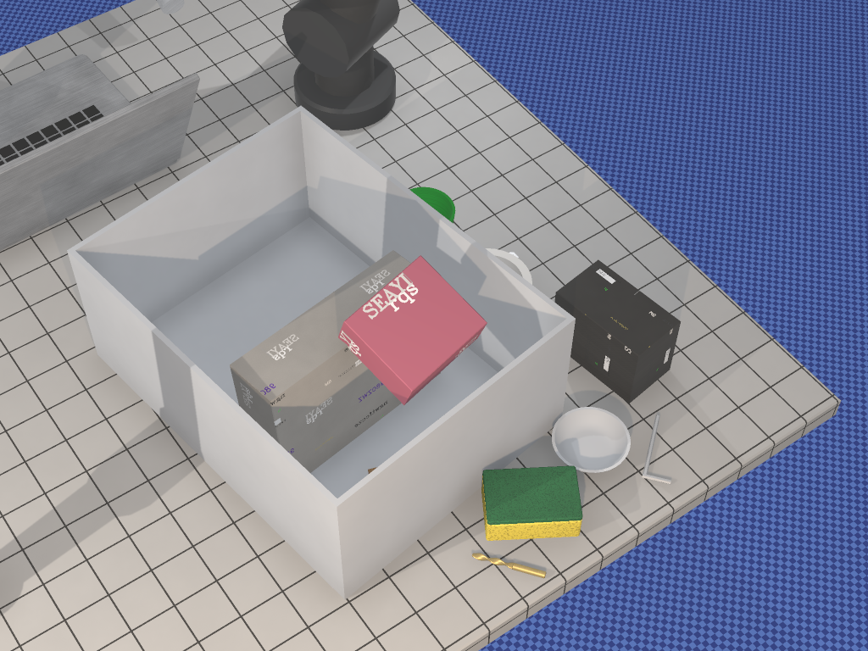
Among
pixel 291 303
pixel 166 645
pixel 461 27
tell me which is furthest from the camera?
pixel 461 27

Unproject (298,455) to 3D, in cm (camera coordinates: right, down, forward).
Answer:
(-13.2, 12.7, 140.2)

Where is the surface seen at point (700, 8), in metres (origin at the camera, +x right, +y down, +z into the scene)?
(0.557, -0.663, 2.988)

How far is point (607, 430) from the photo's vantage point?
147.1 centimetres

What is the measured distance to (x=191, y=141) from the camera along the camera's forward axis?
173.5 cm

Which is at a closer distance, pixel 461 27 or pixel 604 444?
pixel 604 444

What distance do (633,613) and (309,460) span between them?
2.861 feet

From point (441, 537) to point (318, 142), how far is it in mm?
446

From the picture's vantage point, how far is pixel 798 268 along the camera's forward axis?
254.8cm

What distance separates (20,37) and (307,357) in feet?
6.007

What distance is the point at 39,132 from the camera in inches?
67.94

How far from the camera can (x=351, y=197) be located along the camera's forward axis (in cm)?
154.8

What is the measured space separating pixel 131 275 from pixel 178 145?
238 millimetres

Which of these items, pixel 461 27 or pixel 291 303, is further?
pixel 461 27

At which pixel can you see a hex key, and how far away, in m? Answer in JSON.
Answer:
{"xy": [649, 455], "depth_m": 1.455}

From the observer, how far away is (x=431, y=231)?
4.779 feet

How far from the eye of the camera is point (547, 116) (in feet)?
9.131

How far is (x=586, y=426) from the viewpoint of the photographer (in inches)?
58.08

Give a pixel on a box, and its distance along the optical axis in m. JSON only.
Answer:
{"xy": [412, 330], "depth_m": 1.330}
